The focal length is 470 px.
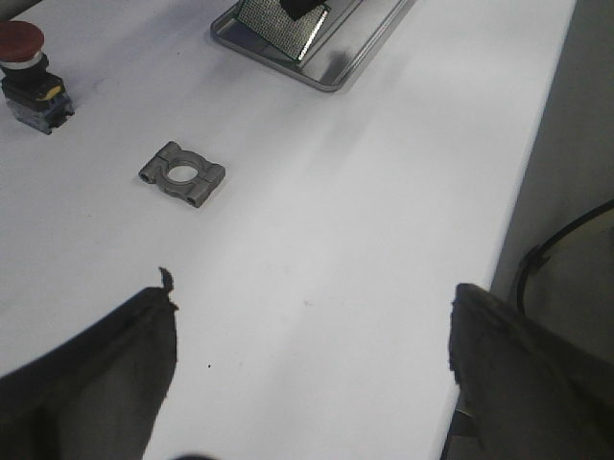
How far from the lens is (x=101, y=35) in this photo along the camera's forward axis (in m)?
0.45

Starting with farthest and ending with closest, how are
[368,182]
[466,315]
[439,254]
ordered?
[368,182] → [439,254] → [466,315]

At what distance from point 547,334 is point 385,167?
320mm

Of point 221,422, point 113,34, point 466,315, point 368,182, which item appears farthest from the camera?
point 113,34

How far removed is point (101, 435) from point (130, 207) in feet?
0.94

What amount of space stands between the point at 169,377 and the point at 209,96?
0.35 meters

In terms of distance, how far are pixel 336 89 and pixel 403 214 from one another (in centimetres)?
14.6

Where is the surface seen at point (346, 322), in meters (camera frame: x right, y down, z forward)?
(0.026, 0.077, 0.317)

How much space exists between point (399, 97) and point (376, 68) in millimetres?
44

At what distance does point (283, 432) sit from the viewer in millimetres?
274

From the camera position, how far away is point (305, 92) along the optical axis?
1.451ft

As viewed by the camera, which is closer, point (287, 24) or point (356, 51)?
point (287, 24)

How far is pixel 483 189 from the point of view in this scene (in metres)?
0.40

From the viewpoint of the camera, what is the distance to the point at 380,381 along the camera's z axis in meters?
0.30

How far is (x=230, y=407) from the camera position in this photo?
0.28 metres

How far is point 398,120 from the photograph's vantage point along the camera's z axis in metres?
0.44

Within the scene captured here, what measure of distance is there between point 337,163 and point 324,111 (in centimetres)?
6.2

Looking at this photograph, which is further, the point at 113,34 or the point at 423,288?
the point at 113,34

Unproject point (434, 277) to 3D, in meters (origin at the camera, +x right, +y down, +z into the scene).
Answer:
(0.093, 0.050, 0.346)

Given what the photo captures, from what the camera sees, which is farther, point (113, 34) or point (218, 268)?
point (113, 34)

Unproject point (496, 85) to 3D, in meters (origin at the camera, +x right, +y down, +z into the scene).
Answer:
(0.194, -0.127, 0.487)

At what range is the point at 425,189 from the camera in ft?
1.29

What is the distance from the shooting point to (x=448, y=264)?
0.35m
